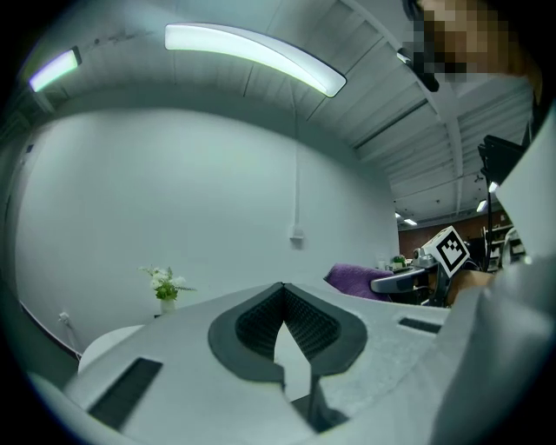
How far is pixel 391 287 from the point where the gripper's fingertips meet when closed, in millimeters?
208

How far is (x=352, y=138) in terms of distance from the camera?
1.312m

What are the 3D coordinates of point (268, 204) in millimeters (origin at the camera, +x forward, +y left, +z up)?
(858, 74, 110)

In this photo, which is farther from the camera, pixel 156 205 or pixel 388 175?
pixel 388 175

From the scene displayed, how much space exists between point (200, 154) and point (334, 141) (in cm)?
144.8

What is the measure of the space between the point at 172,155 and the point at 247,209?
0.613 m

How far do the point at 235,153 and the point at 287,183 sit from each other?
1.401 feet

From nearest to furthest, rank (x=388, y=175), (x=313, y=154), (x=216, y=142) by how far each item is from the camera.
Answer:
1. (x=216, y=142)
2. (x=313, y=154)
3. (x=388, y=175)

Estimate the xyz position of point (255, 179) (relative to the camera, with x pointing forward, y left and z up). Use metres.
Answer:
(0.856, 0.158, 0.283)

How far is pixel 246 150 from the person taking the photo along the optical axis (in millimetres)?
867

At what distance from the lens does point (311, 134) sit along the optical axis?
4.002 ft

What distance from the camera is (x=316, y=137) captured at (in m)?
1.239

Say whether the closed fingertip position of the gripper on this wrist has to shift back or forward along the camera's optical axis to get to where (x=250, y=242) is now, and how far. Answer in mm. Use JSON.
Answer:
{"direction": "forward", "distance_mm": 655}

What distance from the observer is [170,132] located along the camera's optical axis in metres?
0.652

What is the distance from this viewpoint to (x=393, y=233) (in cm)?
156.3

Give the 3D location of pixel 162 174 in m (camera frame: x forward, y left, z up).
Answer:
(0.607, 0.701, 0.282)

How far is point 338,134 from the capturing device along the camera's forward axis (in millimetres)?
1298

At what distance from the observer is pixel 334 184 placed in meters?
1.179

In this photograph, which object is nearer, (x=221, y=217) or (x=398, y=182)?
(x=221, y=217)

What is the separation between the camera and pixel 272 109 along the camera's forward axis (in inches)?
42.39

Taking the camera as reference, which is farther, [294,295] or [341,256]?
[341,256]

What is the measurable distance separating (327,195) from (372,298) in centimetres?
100.8

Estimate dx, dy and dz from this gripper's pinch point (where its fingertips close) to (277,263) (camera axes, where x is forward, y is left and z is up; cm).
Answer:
(69.7, 1.8, -21.7)

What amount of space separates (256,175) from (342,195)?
84.2 centimetres

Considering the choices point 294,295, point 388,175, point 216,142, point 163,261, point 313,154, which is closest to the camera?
point 294,295

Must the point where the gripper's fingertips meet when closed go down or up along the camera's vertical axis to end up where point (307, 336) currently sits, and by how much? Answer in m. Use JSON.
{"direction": "down", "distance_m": 0.029}

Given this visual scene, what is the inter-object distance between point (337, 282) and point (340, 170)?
1324 millimetres
